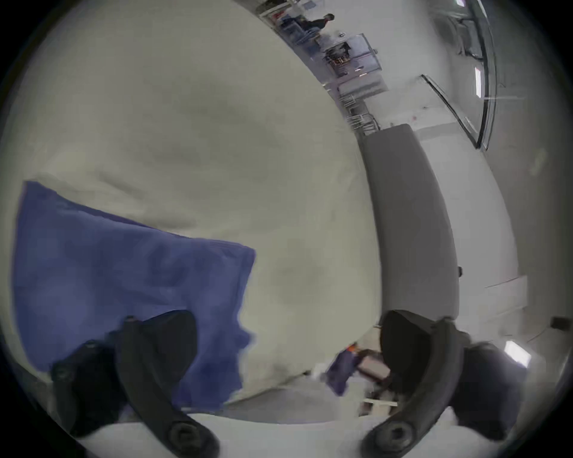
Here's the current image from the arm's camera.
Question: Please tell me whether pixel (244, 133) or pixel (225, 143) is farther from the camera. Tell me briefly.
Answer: I'd go with pixel (244, 133).

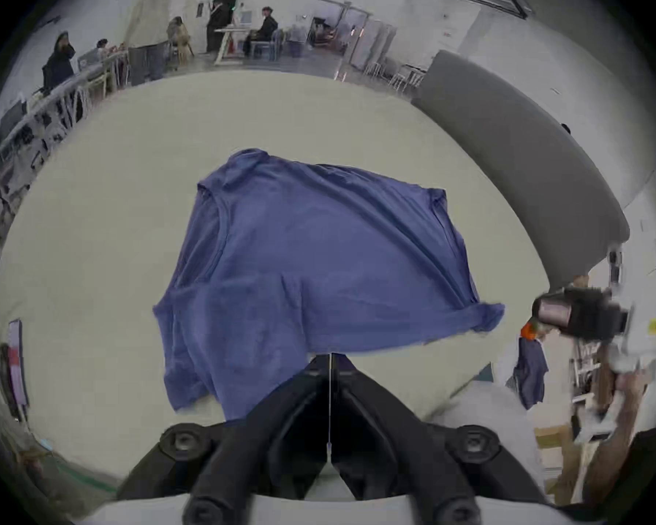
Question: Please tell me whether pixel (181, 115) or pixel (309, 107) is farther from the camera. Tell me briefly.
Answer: I'd go with pixel (309, 107).

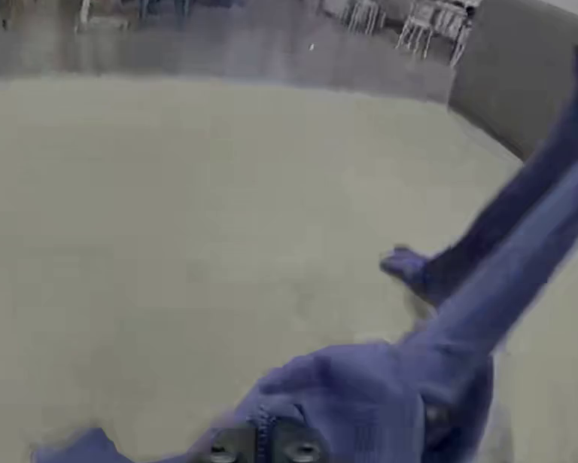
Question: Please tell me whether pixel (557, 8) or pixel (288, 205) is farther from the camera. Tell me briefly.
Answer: I'd go with pixel (557, 8).

